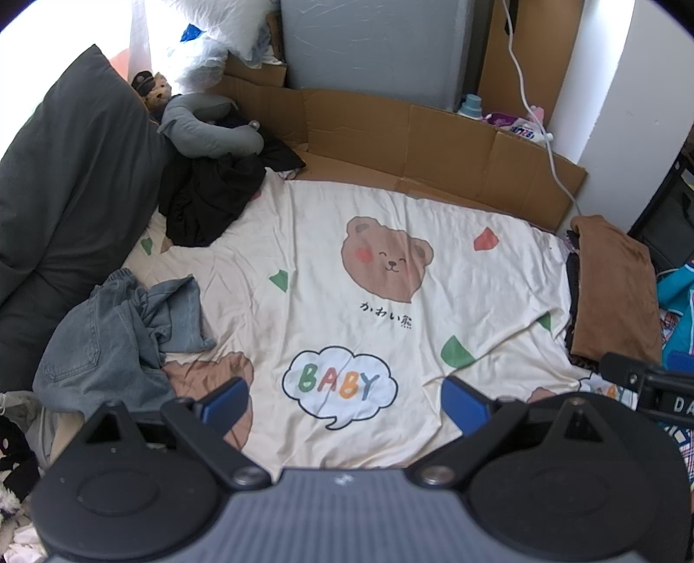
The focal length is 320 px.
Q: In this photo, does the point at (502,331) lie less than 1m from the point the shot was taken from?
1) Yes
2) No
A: 1)
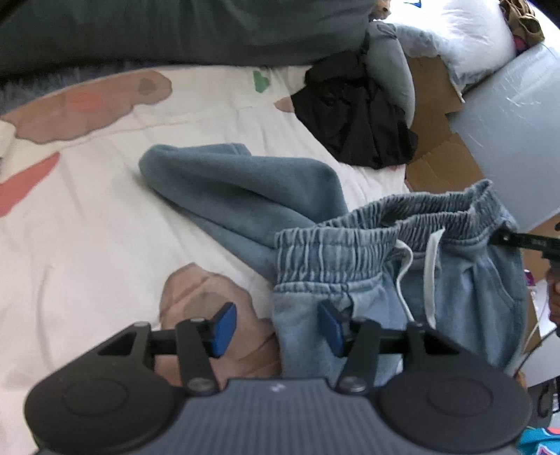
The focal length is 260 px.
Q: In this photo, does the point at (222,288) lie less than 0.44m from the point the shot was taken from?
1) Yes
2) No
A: 1)
